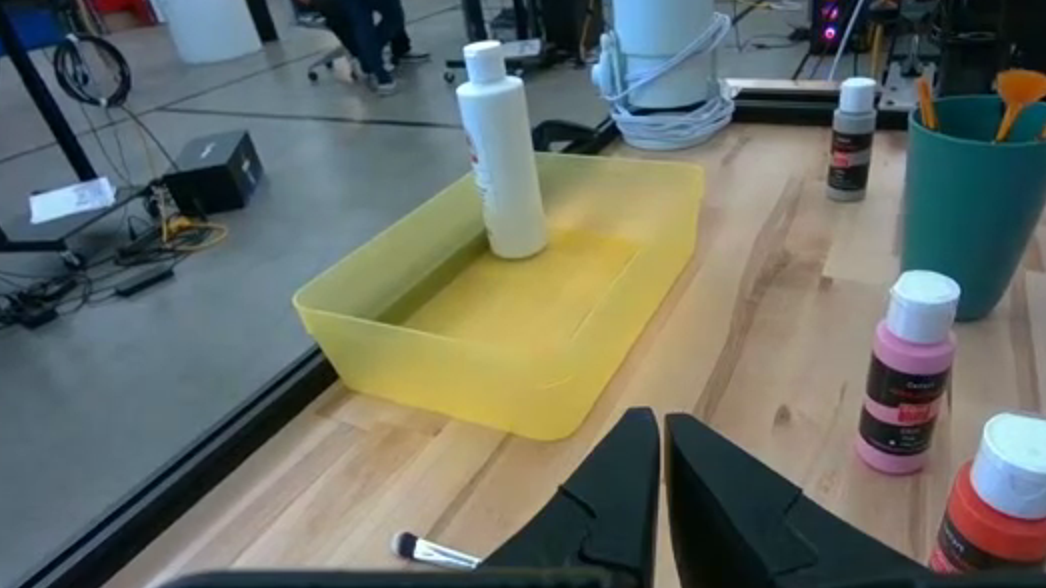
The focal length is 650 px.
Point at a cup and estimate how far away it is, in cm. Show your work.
Position in the image: (979, 181)
Edge pixels: (906, 166), (1035, 226)
Apparent size = √((1035 − 906)² + (226 − 166)²) = 142 px
Real size ≈ 8.3 cm
Distance = focal length × real size / apparent size = 650 × 8.3 / 142 = 38.0 cm
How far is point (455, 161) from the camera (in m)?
2.743
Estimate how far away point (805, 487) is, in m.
0.320
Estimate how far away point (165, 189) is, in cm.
277.2
